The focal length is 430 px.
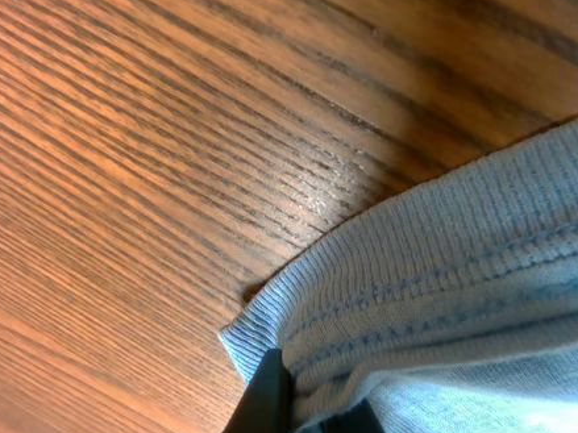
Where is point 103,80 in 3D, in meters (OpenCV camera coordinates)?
(-0.035, -0.025, 0.082)

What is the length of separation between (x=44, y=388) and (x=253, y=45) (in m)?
0.179

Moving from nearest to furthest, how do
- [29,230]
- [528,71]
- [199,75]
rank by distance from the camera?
1. [528,71]
2. [199,75]
3. [29,230]

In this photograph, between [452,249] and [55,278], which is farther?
[55,278]

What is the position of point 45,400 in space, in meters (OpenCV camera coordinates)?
(-0.106, 0.080, 0.188)

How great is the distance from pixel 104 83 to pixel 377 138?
0.172 feet

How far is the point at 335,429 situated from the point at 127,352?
0.092 m

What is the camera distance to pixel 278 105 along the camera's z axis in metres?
0.071

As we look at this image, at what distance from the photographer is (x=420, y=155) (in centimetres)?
6.6

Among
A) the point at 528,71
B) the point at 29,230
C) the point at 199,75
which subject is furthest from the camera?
the point at 29,230

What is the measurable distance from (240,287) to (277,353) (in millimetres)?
17

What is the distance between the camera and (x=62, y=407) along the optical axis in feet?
0.606

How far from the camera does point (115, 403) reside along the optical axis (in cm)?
16.1

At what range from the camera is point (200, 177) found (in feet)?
0.280

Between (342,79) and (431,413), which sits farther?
(431,413)

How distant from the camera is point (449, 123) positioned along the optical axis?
0.199ft

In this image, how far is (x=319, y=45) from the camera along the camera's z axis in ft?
0.207

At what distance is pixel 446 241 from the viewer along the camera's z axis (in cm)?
6.6

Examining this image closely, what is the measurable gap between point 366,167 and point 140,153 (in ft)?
0.153

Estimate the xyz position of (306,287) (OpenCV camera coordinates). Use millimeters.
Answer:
(3, 14, 84)

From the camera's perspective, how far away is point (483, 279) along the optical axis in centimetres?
6.5

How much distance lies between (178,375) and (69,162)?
0.234ft
